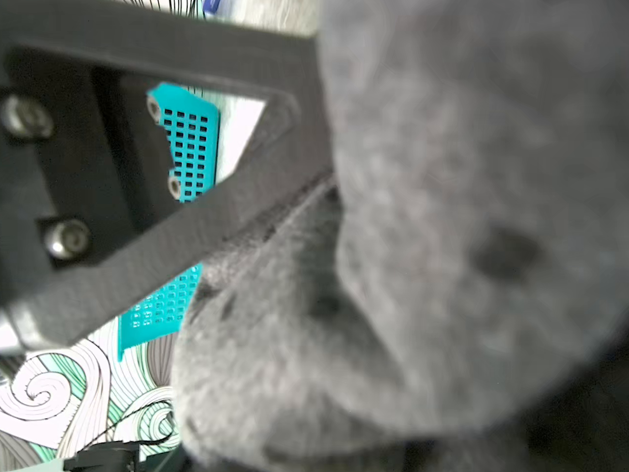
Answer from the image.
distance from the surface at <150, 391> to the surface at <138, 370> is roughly 5.9 cm
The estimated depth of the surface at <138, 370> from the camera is 69.8 cm.
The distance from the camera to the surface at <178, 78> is 6.3 cm.
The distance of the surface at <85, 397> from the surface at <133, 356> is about 11.6 cm.
